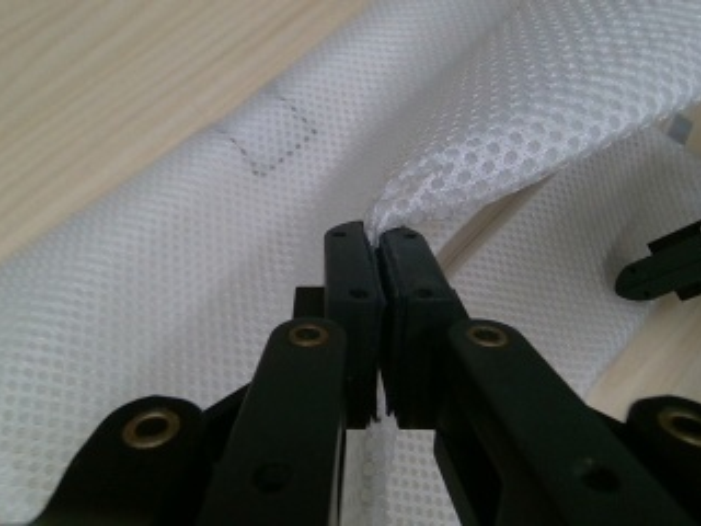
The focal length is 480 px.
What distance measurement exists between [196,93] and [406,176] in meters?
0.146

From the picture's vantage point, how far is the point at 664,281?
0.642 feet

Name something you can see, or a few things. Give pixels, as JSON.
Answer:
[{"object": "mesh bag", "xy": [145, 272]}]

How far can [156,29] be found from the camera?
0.758 feet

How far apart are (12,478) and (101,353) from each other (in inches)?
1.85

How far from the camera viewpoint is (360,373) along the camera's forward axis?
0.085m

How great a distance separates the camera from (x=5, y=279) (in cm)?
17.9

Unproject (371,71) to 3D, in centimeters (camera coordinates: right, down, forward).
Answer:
(1.0, -9.2, 22.9)

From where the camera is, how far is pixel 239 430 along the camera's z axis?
0.185 ft

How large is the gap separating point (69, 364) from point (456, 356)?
15.4 centimetres

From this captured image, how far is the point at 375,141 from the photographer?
0.715ft

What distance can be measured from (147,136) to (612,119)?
7.16 inches

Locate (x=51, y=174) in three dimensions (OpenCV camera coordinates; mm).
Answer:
(-128, -38, 199)

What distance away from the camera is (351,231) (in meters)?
0.121

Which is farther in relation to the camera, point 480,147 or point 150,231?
point 150,231

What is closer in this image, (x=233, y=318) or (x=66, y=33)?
(x=233, y=318)

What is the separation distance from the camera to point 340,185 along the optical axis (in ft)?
0.687

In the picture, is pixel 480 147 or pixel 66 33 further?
pixel 66 33
